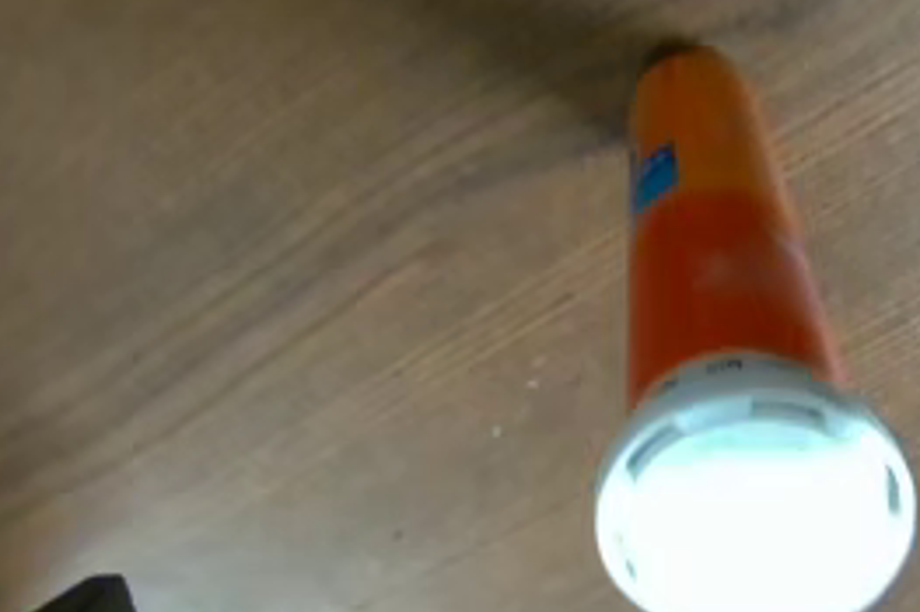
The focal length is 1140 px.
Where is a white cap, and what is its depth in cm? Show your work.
Position in the image: (757, 487)
Edge pixels: (623, 434), (888, 583)
Size in the image = sqrt((888 - 623)^2 + (583 - 434)^2) = 304 px
Physical size: about 3.4 cm
Depth = focal length * physical size / size in the image = 1140 * 3.4 / 304 = 12.8 cm
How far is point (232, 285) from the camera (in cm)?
26.9
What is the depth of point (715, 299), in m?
0.142
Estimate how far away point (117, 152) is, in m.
0.256
